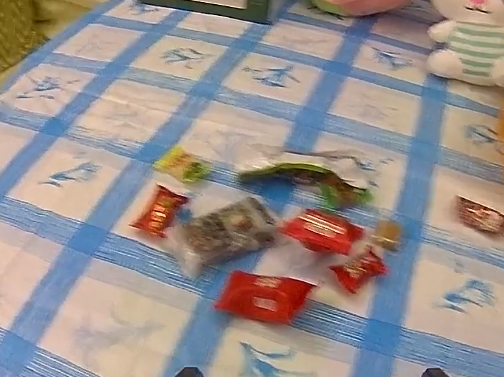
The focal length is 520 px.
the red packet grip opening ... 1.3 inches
the red packet actual length ... 2.3 inches
the red packet at (x=264, y=295) ↔ the small red candy at (x=359, y=269) distance ... 3.0 inches
the small red candy observed depth ... 14.9 inches
the red packet z-depth ... 13.5 inches
